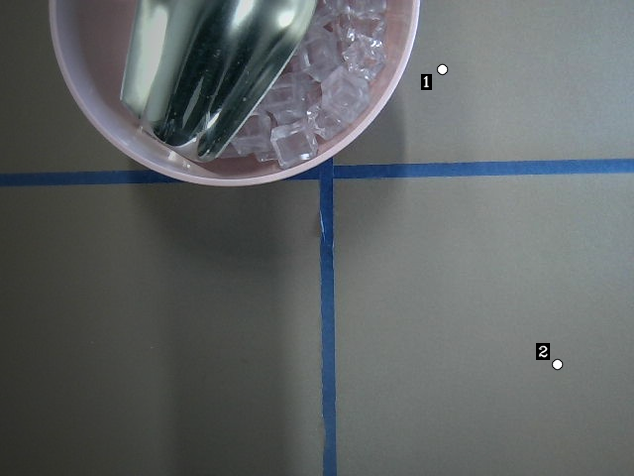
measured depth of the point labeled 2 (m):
0.334
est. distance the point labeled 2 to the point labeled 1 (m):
0.231
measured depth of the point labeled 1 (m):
0.336
